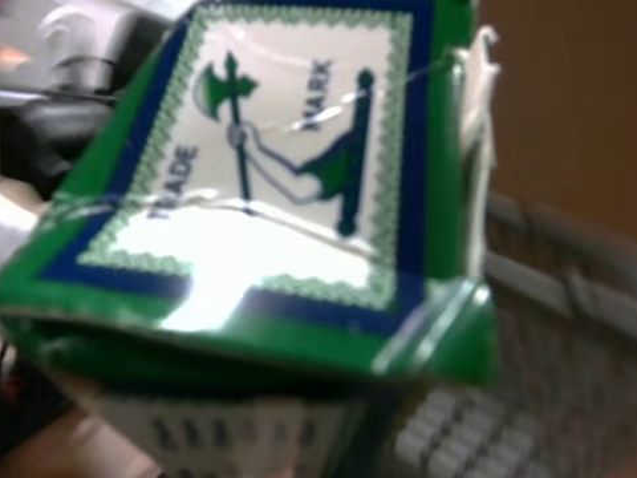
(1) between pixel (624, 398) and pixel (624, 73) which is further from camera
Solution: pixel (624, 73)
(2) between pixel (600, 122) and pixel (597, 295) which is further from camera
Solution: pixel (600, 122)
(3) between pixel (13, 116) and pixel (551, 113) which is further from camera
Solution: pixel (551, 113)
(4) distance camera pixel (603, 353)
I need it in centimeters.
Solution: 35.1
